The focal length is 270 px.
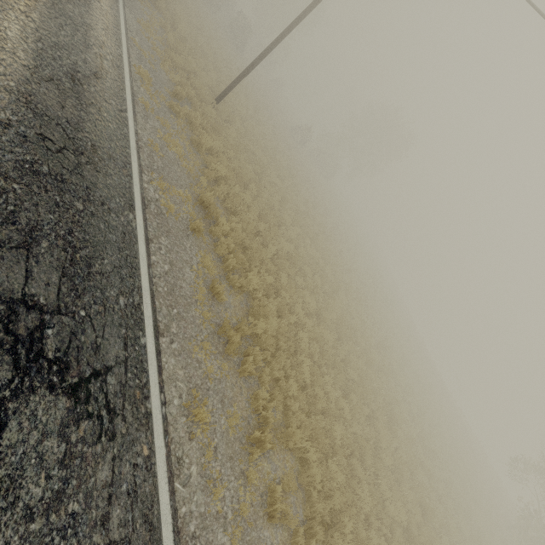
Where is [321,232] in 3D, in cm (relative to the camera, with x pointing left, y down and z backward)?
(-352, -284, -1956)

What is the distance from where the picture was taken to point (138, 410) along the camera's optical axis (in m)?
4.02

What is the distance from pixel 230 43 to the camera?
30.6 meters

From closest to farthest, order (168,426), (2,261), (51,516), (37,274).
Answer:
(51,516)
(2,261)
(37,274)
(168,426)

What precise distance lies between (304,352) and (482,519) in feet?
66.0

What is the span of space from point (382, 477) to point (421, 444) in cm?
730

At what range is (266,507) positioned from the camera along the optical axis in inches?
205

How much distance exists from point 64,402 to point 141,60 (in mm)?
12277

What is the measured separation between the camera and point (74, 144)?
5.42 m

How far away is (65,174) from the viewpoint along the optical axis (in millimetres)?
4891

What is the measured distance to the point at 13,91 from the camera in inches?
190

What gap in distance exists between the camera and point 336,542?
591cm

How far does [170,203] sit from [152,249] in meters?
1.99

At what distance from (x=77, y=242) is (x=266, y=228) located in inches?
318

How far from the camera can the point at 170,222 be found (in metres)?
7.05

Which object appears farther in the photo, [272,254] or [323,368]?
[272,254]

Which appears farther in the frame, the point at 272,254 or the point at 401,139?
the point at 401,139

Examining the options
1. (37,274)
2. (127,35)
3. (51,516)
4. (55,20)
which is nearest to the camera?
(51,516)

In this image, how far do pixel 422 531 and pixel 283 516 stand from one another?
26.1ft

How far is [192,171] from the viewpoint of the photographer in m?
9.15

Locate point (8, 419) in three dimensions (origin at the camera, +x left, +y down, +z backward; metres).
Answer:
(2.77, 1.54, -2.86)

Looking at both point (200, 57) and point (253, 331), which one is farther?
point (200, 57)

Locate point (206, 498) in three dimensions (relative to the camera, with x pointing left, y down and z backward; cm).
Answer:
(106, 363, -438)
